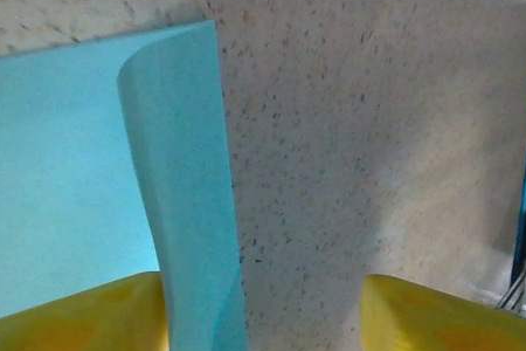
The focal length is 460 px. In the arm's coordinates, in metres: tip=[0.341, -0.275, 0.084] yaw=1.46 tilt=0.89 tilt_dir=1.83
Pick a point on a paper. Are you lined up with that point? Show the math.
Paper: pixel (13, 155)
Spot straight below the gripper: (93, 214)
Offset right in the picture ≈ -0.021 m
Offset up in the picture ≈ 0.022 m
Picture right, in the arm's axes = (cos(yaw), sin(yaw)) = (cos(1.46), sin(1.46)) = (0.111, 0.994)
Picture up, in the arm's axes = (-sin(yaw), cos(yaw)) = (-0.994, 0.111)
Move = offset right · picture right + offset up · picture up = -0.021 · (0.111, 0.994) + 0.022 · (-0.994, 0.111) = (-0.024, -0.018) m
Target = tip + move = (0.341, -0.275) + (-0.024, -0.018) = (0.317, -0.293) m
Distance to move = √((-0.024)² + (-0.018)²) = 0.030 m
Lined up (within 0.02 m)? 0.030 ≥ 0.02, so no
